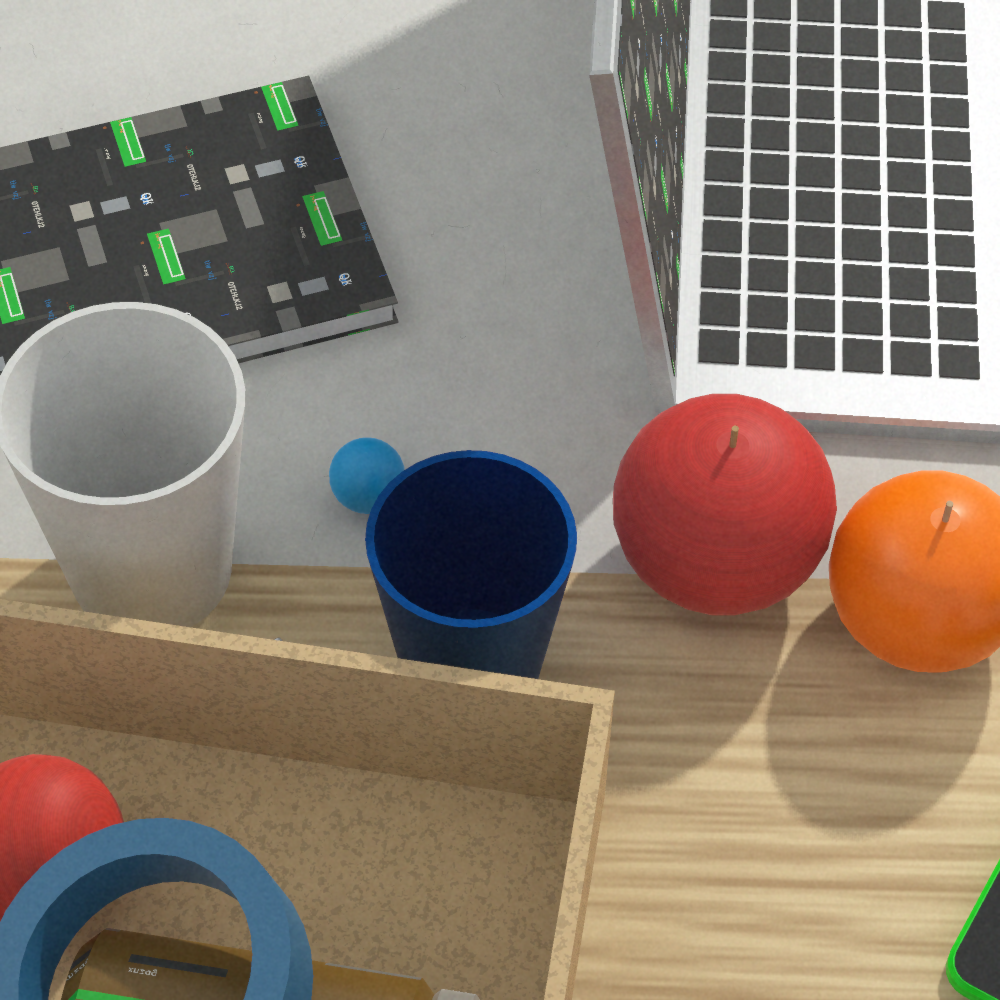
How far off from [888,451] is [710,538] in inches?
5.17

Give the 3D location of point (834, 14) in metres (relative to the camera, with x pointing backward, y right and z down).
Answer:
(-1.125, 0.146, -0.212)

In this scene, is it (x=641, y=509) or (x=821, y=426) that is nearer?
(x=641, y=509)

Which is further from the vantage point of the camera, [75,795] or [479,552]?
[479,552]

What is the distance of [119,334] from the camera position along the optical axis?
0.916m

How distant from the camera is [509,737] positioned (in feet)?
2.903

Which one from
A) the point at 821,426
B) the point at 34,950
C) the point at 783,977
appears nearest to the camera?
the point at 34,950

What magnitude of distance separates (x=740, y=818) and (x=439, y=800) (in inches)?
4.23

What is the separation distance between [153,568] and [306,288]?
174 mm

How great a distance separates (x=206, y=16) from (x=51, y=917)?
47.4 cm

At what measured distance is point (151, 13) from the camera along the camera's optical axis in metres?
1.138

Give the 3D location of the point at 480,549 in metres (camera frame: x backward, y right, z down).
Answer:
(-0.934, -0.007, 0.018)

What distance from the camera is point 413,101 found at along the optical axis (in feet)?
3.642

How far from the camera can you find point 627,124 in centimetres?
88.6

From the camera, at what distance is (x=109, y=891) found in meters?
0.828

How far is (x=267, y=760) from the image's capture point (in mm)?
925

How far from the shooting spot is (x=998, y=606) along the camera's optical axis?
0.906m
